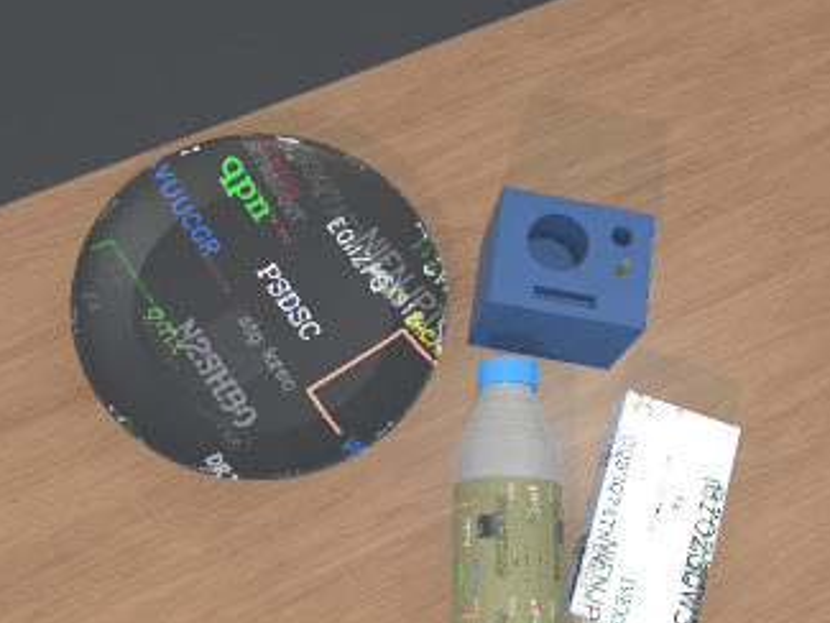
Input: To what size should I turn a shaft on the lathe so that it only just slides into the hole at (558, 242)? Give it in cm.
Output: approximately 3.1 cm
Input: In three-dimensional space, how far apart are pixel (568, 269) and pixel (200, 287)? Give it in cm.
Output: approximately 19.3 cm
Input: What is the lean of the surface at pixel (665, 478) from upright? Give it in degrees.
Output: approximately 90 deg
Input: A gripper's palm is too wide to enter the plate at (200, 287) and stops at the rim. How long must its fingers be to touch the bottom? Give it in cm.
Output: approximately 1.4 cm
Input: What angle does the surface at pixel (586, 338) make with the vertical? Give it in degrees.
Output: approximately 0 deg
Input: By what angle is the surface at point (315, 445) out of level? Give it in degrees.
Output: approximately 24 deg
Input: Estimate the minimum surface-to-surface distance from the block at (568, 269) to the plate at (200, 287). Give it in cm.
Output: approximately 1.4 cm
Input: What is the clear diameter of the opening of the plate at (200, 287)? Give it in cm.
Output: approximately 18.8 cm
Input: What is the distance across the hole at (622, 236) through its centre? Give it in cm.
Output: approximately 1.1 cm
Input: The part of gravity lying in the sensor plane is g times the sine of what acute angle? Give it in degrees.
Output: approximately 22 deg
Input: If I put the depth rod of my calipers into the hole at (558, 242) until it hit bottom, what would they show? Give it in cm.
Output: approximately 2.9 cm
